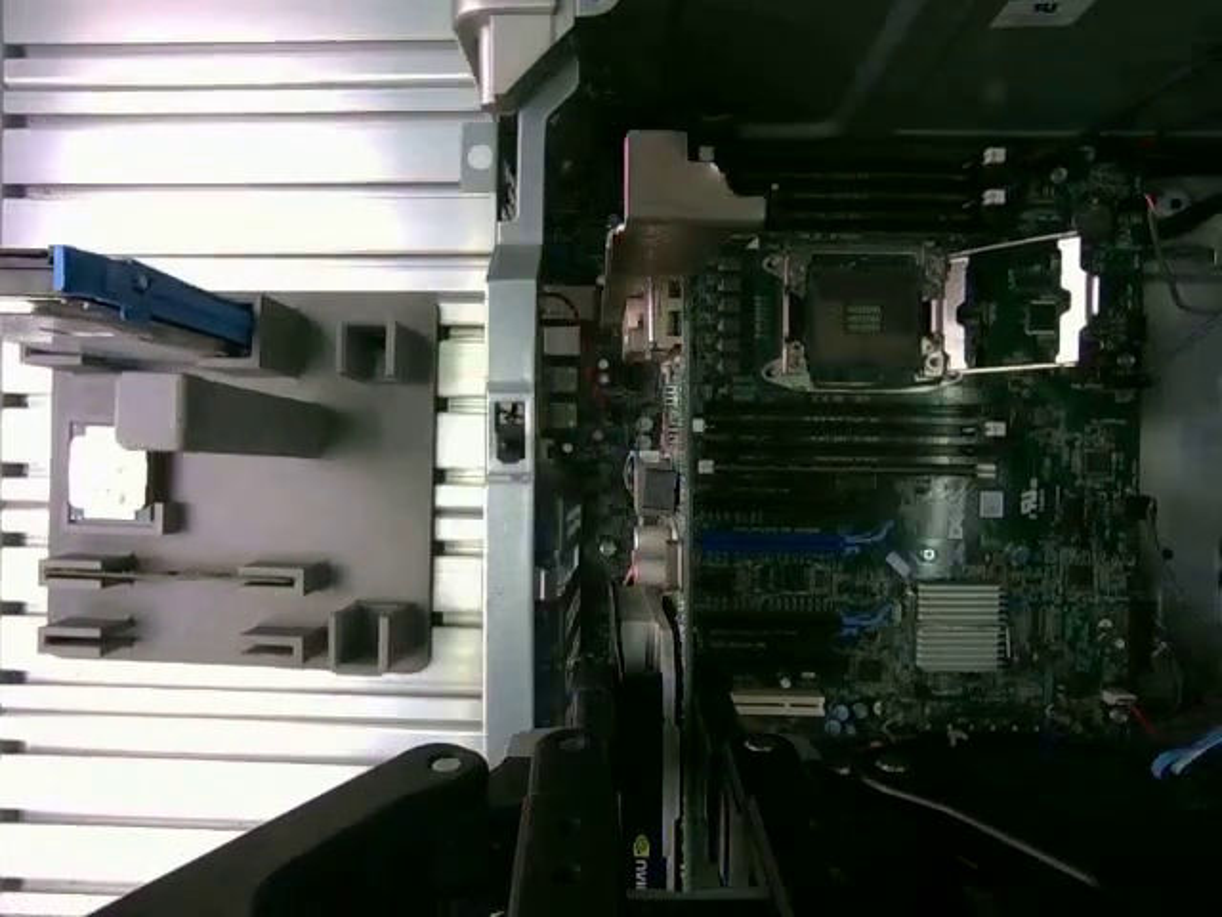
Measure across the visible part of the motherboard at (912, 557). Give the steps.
Real size ≈ 25.7 cm
Edges: (908, 236), (915, 731)
Apparent size = √((915 - 908)² + (731 - 236)²) = 495 px
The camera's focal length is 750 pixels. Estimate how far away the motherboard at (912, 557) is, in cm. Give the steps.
Distance = focal length · real size / apparent size = 750 · 25.7 / 495 = 38.9 cm
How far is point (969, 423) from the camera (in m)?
0.39
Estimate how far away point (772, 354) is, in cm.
39.1
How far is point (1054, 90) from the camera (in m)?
0.34
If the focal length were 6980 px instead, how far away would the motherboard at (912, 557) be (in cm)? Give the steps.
Distance = focal length · real size / apparent size = 6980 · 25.7 / 495 = 362.4 cm
